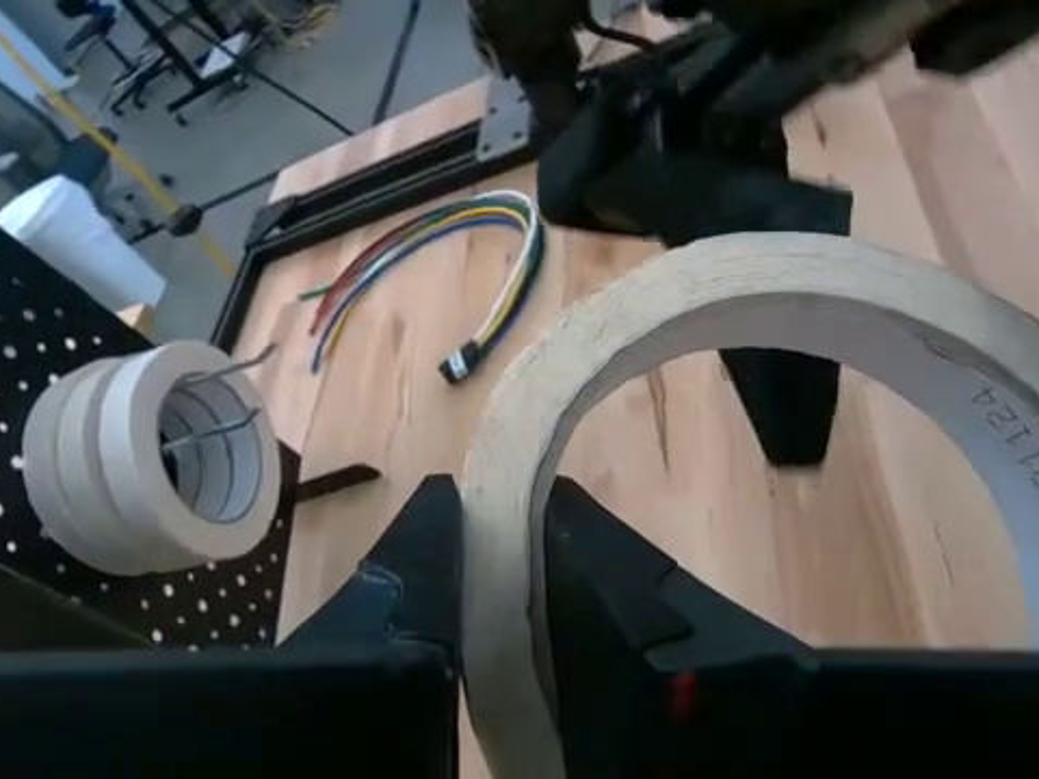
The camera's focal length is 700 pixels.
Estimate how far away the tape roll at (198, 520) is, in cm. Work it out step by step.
Physical size ≈ 10.8 cm
Edges: (162, 346), (215, 558)
Apparent size = sqrt((215 - 162)^2 + (558 - 346)^2) = 219 px
Depth = focal length * physical size / apparent size = 700 * 10.8 / 219 = 34.5 cm
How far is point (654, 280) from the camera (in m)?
0.10
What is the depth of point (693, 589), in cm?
7.0
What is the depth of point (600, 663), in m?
0.07
